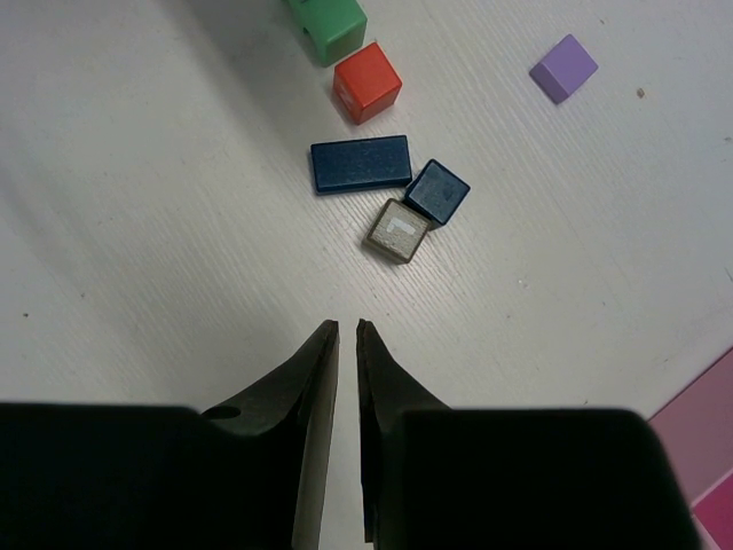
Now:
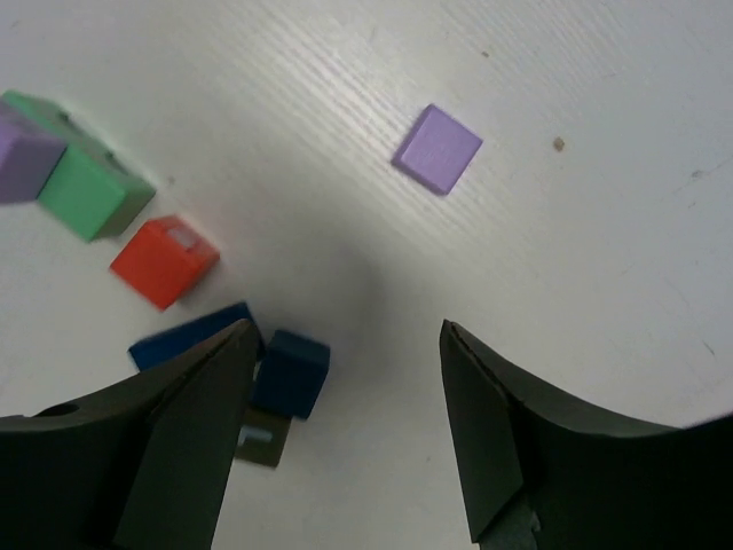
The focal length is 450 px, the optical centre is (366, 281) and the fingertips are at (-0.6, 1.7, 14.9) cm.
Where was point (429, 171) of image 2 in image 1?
[560, 76]
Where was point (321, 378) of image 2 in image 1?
[460, 197]
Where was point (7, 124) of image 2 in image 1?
out of view
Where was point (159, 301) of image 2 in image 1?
[362, 97]
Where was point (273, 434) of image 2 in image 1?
[416, 230]
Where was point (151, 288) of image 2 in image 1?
[355, 86]
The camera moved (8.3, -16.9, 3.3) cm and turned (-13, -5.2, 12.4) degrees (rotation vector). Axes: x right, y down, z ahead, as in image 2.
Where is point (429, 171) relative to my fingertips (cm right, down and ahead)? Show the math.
In image 1: (560, 76)
Lens distortion: small
Without the rotation = (560, 76) rotated by (13, 5.2, -12.4) degrees = (575, -130)
Parallax in y = -130 - 171 = -301 px
Pixels from centre = -130 - 281 = -411 px
Depth = (focal length * move down - pixels from centre * move ahead) / parallax = (450 * (-16.9) - (-411) * 3.3) / (-301) = (-7605 - (-1356.3)) / (-301) = -6248.7 / (-301) = 20.8 cm
Right of the camera = (x - centre x) * depth / focal length = (429 - 366) * 20.8 / 450 = 2.9 cm
Down from the camera = (y - centre y) * depth / focal length = (171 - 281) * 20.8 / 450 = -5.1 cm
Offset = (right, down, depth) - fingertips = (2.9, -5.1, 20.8) - (-0.6, 1.7, 14.9) = (3.5, -6.8, 5.9) cm
Between the fingers? no
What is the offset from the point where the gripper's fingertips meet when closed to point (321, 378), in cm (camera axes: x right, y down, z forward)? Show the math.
In image 1: (460, 197)
Lens distortion: small
Without the rotation = (460, 197) rotated by (13, 5.2, -12.4) degrees = (478, 56)
Parallax in y = 56 - 378 = -322 px
Pixels from centre = 56 - 281 = -225 px
Depth = (focal length * move down - pixels from centre * move ahead) / parallax = (450 * (-16.9) - (-225) * 3.3) / (-322) = (-7605 - (-742.5)) / (-322) = -6862.5 / (-322) = 21.3 cm
Right of the camera = (x - centre x) * depth / focal length = (321 - 366) * 21.3 / 450 = -2.1 cm
Down from the camera = (y - centre y) * depth / focal length = (378 - 281) * 21.3 / 450 = 4.6 cm
Offset = (right, down, depth) - fingertips = (-2.1, 4.6, 21.3) - (-0.6, 1.7, 14.9) = (-1.5, 2.9, 6.4) cm
Between the fingers? no
